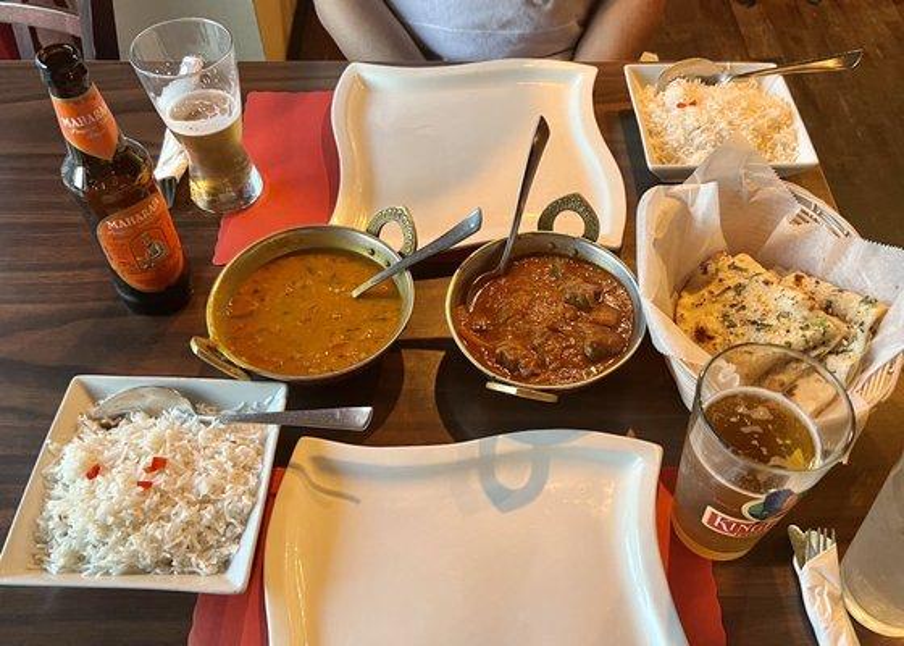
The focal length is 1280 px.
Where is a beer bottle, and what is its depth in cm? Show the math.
Location: (117, 189)
Edge pixels: (52, 47), (168, 312)
Size in the image = sqrt((168 - 52)^2 + (312 - 47)^2) = 289 px
Physical size ≈ 20.0 cm
Distance = focal length * physical size / size in the image = 1280 * 20.0 / 289 = 88.6 cm
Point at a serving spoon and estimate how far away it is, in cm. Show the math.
Location: (184, 406)
Edge pixels: (91, 409), (368, 422)
Size in the image = sqrt((368 - 91)^2 + (422 - 409)^2) = 277 px
Physical size ≈ 18.9 cm
Distance = focal length * physical size / size in the image = 1280 * 18.9 / 277 = 87.3 cm
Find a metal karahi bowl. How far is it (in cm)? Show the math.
Location: (297, 244)
Edge pixels: (191, 346), (414, 230)
Size in the image = sqrt((414 - 191)^2 + (346 - 230)^2) = 251 px
Physical size ≈ 18.4 cm
Distance = focal length * physical size / size in the image = 1280 * 18.4 / 251 = 93.8 cm
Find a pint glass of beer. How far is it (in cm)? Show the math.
Location: (756, 446)
Edge pixels: (694, 551), (806, 356)
Size in the image = sqrt((806 - 694)^2 + (551 - 356)^2) = 225 px
Physical size ≈ 14.0 cm
Distance = focal length * physical size / size in the image = 1280 * 14.0 / 225 = 79.6 cm
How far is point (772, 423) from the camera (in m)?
0.795
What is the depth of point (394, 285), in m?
0.930
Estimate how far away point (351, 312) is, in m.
0.916
